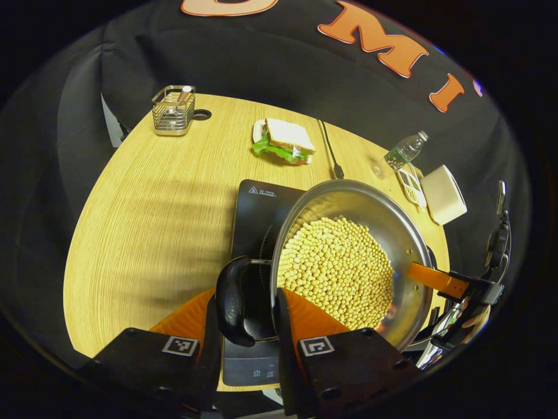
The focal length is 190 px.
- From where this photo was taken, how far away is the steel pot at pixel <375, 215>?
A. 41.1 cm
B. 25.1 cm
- B. 25.1 cm
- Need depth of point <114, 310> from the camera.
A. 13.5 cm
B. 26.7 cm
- A. 13.5 cm
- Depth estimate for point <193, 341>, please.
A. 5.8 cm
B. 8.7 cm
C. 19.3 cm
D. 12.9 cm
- A. 5.8 cm
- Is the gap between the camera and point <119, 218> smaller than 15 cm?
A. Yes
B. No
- B. No
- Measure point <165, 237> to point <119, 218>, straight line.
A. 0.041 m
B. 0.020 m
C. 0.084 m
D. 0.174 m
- C. 0.084 m
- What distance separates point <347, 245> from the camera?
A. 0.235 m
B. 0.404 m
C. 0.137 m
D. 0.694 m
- A. 0.235 m
